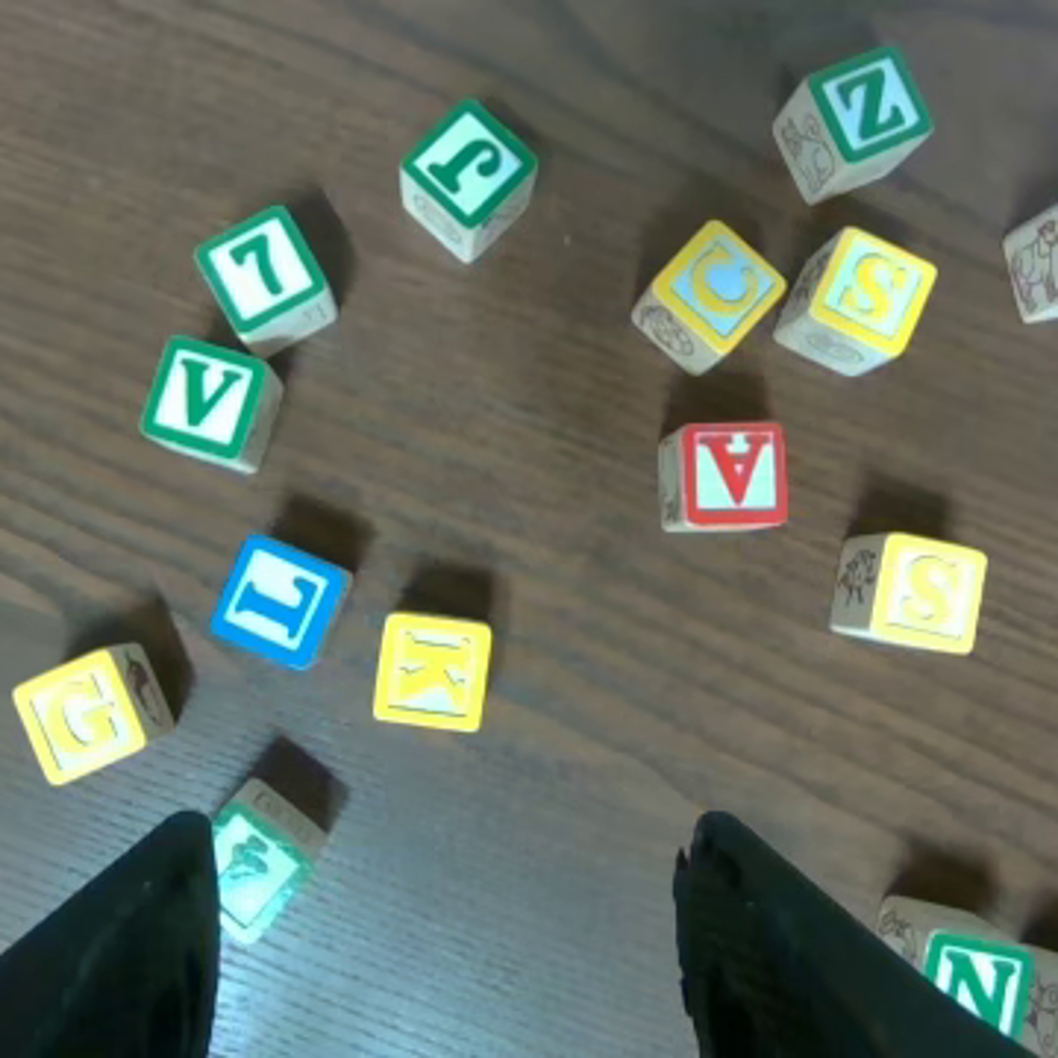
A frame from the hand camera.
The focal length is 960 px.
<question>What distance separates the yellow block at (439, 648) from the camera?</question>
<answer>Around 266 mm</answer>
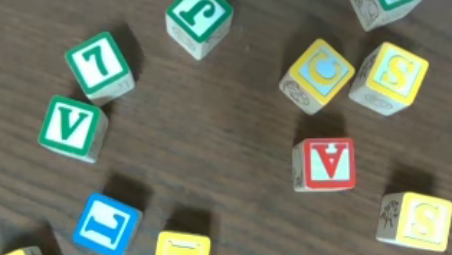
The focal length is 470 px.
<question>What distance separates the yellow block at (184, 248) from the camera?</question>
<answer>Around 266 mm</answer>
